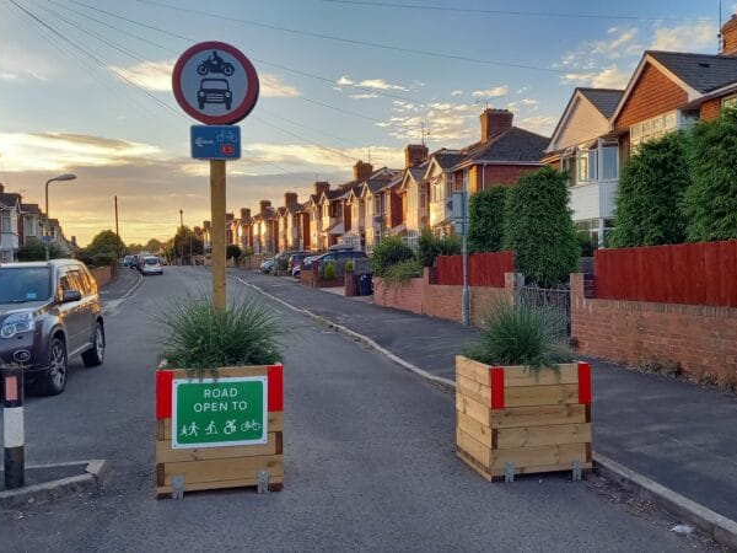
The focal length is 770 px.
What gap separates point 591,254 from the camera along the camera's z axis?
905 inches

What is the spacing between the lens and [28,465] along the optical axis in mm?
6574

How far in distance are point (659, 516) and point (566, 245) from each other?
40.1ft

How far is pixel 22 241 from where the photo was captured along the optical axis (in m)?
69.2

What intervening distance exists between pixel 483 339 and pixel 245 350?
2.00 meters

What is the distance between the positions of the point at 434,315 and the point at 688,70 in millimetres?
10987

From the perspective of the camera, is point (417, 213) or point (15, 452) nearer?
point (15, 452)

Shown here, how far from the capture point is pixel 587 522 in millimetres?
5086

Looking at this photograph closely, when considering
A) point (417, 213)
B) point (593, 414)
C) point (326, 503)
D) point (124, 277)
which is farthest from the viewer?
point (124, 277)

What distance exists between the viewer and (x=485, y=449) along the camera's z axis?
607 centimetres

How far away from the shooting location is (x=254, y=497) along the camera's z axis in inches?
226

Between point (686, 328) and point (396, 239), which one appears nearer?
point (686, 328)

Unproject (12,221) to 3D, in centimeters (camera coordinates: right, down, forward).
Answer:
(-2751, -423, 6106)

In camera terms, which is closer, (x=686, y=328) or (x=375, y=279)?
(x=686, y=328)

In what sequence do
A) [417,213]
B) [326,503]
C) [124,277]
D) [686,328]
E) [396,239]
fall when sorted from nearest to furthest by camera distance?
[326,503], [686,328], [396,239], [417,213], [124,277]

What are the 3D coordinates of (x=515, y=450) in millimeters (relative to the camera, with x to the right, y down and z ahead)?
(1154, 1366, 6022)

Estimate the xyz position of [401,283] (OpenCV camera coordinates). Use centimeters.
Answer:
(105, 22, 2484)

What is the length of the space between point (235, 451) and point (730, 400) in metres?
5.70

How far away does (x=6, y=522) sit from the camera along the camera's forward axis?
5.29m

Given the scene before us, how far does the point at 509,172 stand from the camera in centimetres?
3957

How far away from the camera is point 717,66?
24.0 m

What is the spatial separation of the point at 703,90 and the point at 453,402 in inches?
659

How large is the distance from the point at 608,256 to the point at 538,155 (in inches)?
1136
